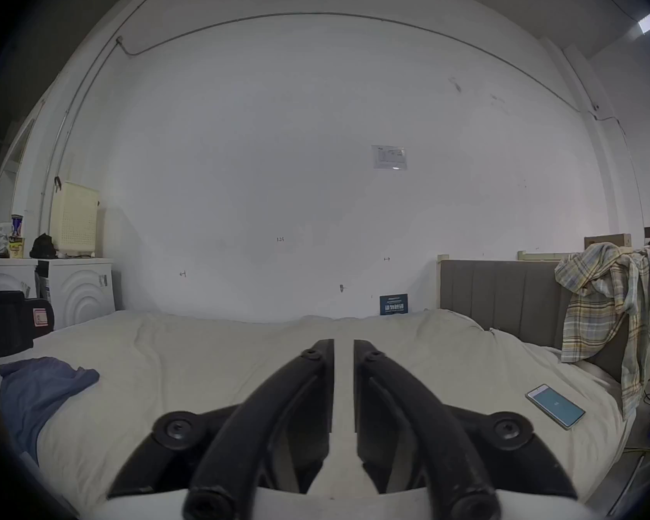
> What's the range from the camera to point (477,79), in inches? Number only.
50
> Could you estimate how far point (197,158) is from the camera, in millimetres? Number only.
1206
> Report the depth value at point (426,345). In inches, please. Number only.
28
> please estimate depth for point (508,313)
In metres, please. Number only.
0.61
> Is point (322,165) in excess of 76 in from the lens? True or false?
false
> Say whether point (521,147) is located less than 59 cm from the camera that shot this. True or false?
false
